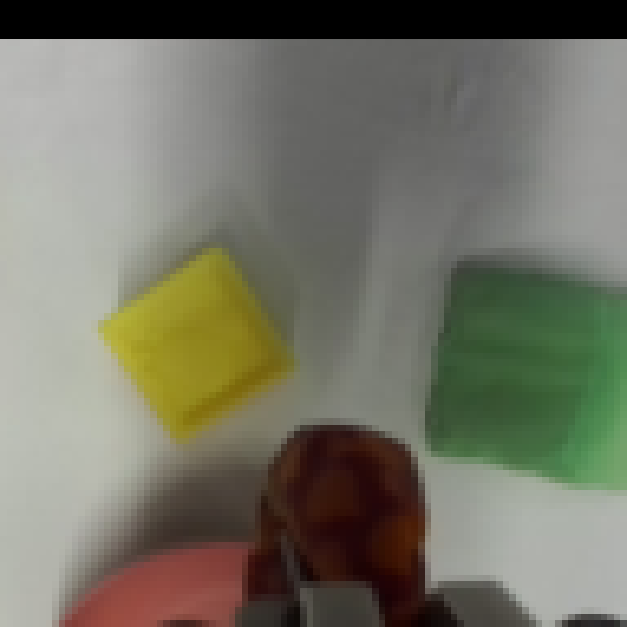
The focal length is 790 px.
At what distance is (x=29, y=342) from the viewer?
33.8 centimetres

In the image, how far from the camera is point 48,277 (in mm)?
338

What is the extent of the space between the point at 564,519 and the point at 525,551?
0.073ft

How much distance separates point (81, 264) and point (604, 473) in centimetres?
22.9

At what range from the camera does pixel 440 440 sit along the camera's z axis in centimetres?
34.4

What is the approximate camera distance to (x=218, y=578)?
13.42 inches

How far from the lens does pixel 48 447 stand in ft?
1.118

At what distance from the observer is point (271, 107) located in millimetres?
346

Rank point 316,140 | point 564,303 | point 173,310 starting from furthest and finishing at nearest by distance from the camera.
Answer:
point 316,140 > point 564,303 > point 173,310

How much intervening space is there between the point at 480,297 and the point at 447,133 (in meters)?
0.068

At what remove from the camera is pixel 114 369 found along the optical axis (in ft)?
1.124

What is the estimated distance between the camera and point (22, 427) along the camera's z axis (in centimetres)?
33.9

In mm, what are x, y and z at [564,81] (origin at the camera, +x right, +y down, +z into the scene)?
(97, -89, 358)

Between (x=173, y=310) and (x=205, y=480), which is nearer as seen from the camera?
(x=173, y=310)

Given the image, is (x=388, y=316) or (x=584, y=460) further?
(x=388, y=316)

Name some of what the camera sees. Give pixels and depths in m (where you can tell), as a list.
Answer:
- red ball (342, 512)
- green block (564, 375): 0.320 m
- yellow block (199, 336): 0.299 m

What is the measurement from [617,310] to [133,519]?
21.4 cm

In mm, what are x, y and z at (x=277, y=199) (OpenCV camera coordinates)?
(-16, -47, 347)
